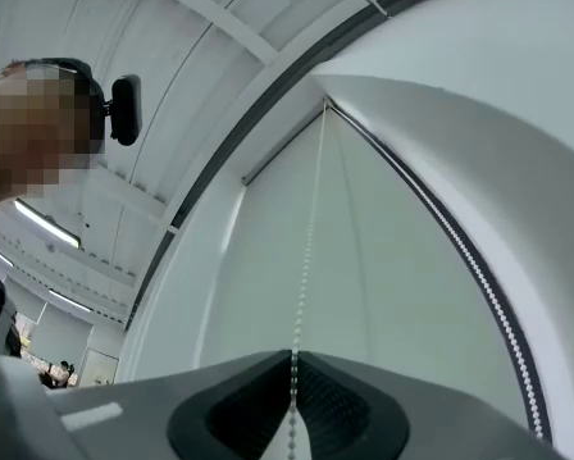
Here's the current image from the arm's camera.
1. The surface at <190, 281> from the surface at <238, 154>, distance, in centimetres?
About 84.9 cm.
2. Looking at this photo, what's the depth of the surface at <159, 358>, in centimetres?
About 43.3 cm.
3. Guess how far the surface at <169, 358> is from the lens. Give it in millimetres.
About 453 mm.
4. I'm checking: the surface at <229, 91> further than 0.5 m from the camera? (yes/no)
Yes.
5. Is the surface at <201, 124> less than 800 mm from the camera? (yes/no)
No.
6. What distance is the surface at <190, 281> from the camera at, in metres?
About 0.657 m.
